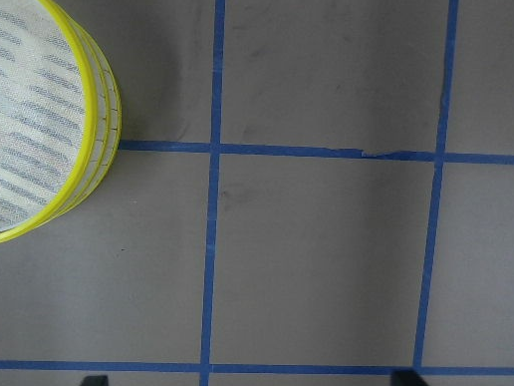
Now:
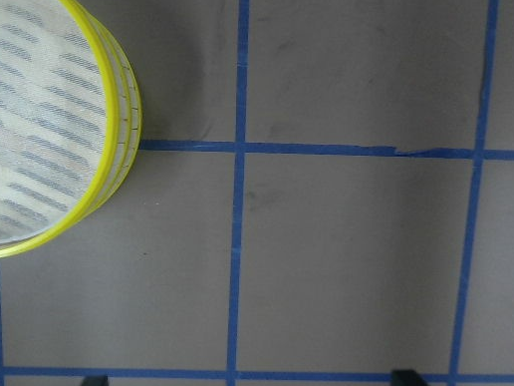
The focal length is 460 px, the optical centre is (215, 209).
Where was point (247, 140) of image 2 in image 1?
[222, 141]
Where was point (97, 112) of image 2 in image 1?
[76, 110]
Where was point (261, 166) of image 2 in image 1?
[235, 166]
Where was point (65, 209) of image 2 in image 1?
[44, 203]
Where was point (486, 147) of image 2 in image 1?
[447, 150]
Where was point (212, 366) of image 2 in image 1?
[187, 359]
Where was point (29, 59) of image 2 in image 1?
[12, 59]
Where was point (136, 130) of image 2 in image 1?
[116, 130]
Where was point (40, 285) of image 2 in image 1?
[20, 280]
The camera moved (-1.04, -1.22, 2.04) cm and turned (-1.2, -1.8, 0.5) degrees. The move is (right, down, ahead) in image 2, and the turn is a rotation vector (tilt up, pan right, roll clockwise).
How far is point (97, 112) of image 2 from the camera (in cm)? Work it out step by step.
Match in image 1: (76, 110)
Lens distortion: small
With the camera's turn undone = (76, 110) rotated by (1.2, 1.8, -0.5) degrees = (90, 102)
Shift in y = 102 - 112 = -10 px
Pixels from centre = 102 - 209 = -107 px
Depth = (focal length · move down - pixels from centre · move ahead) / shift = (460 · (-1.22) - (-107) · 2.04) / (-10) = (-561.2 - (-218.28)) / (-10) = -342.92 / (-10) = 34.3 cm
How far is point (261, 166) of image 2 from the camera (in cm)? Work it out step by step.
Match in image 1: (235, 166)
Lens distortion: small
With the camera's turn undone = (235, 166) rotated by (1.2, 1.8, -0.5) degrees = (249, 156)
Shift in x = 249 - 261 = -12 px
Pixels from centre = 249 - 215 = 34 px
Depth = (focal length · move right - pixels from centre · move ahead) / shift = (460 · (-1.04) - 34 · 2.04) / (-12) = (-478.4 - 69.36) / (-12) = -547.76 / (-12) = 45.6 cm
